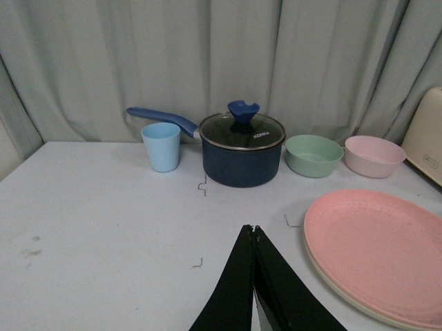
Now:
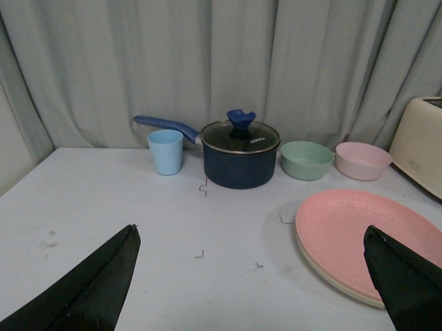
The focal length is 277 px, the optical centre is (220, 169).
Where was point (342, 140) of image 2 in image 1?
[352, 133]
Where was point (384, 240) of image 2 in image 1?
on the gripper
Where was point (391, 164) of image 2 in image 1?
[405, 160]
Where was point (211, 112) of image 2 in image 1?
[211, 103]
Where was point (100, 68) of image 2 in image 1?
[88, 55]
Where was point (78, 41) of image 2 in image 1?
[63, 25]
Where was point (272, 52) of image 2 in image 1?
[278, 37]
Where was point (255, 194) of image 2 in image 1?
[258, 194]
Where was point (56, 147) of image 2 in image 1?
[45, 140]
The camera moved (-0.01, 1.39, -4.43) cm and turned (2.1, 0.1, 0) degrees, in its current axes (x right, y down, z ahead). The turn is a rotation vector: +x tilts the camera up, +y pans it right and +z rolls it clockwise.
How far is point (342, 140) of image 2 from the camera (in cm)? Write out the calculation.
In image 1: (352, 133)
Lens distortion: small
Without the rotation = (352, 133) rotated by (-2.1, -0.1, 0) degrees = (351, 143)
Disparity in x = 351 − 342 = 9 px, too small to triangulate
Depth by eye ≈ 66.7 cm
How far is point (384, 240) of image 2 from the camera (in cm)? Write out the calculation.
In image 1: it moves with the camera, so can't triangulate
Depth by eye ≈ 8.9 cm
